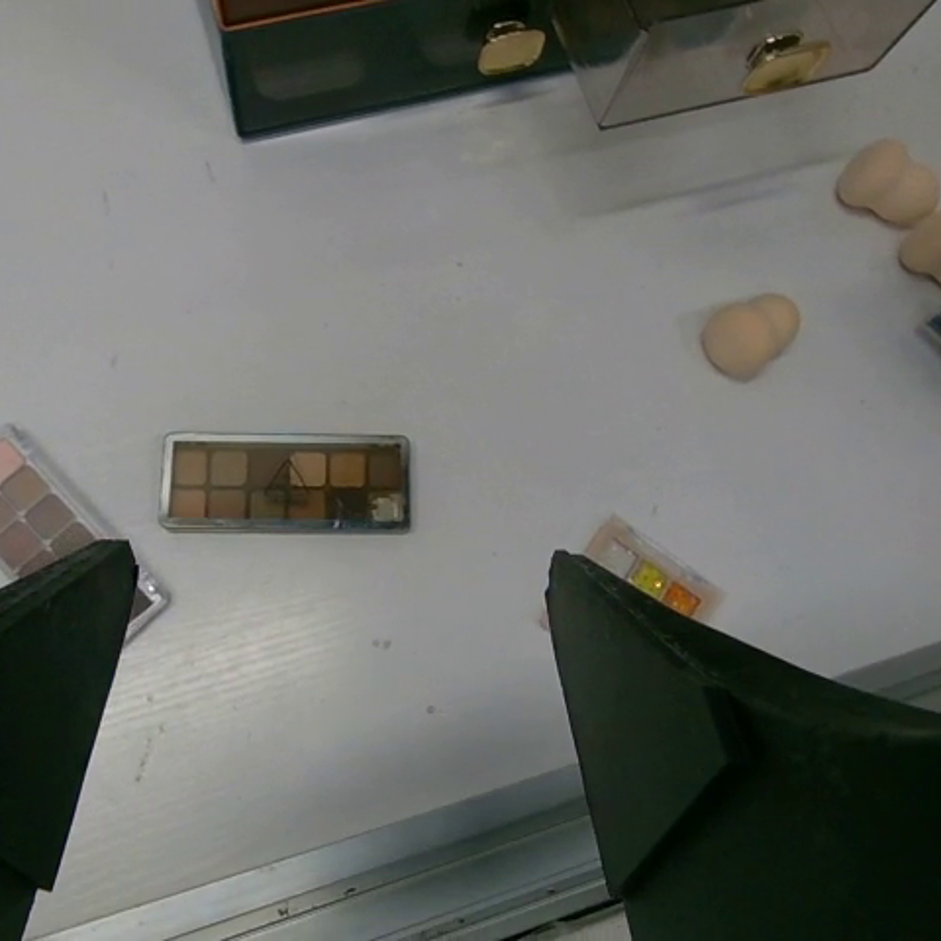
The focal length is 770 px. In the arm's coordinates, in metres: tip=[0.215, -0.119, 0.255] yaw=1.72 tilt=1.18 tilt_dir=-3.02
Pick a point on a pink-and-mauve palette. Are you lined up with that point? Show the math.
Pink-and-mauve palette: pixel (34, 514)
Where the gripper would land if it went straight down: (323, 656)
Offset right in the image ≈ -0.150 m
Offset up in the image ≈ 0.069 m
Image right, in the arm's axes = (cos(yaw), sin(yaw)) = (cos(1.72), sin(1.72)) = (-0.149, 0.989)
Image up, in the arm's axes = (-sin(yaw), cos(yaw)) = (-0.989, -0.149)
Move = offset right × image right + offset up × image up = -0.150 × (-0.149, 0.989) + 0.069 × (-0.989, -0.149) = (-0.046, -0.159) m
New position = tip + move = (0.215, -0.119) + (-0.046, -0.159) = (0.169, -0.278) m
Distance to move = √((-0.046)² + (-0.159)²) = 0.166 m
Lined up (within 0.02 m)? 0.166 ≥ 0.02, so no
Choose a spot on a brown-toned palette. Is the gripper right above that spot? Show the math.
Brown-toned palette: pixel (287, 483)
Where the gripper would land if it went straight down: (323, 656)
Offset right in the image ≈ -0.021 m
Offset up in the image ≈ 0.088 m
Image right, in the arm's axes = (cos(yaw), sin(yaw)) = (cos(1.72), sin(1.72)) = (-0.149, 0.989)
Image up, in the arm's axes = (-sin(yaw), cos(yaw)) = (-0.989, -0.149)
Move = offset right × image right + offset up × image up = -0.021 × (-0.149, 0.989) + 0.088 × (-0.989, -0.149) = (-0.084, -0.034) m
New position = tip + move = (0.215, -0.119) + (-0.084, -0.034) = (0.131, -0.153) m
Distance to move = √((-0.084)² + (-0.034)²) = 0.091 m
Lined up (within 0.02 m)? 0.091 ≥ 0.02, so no
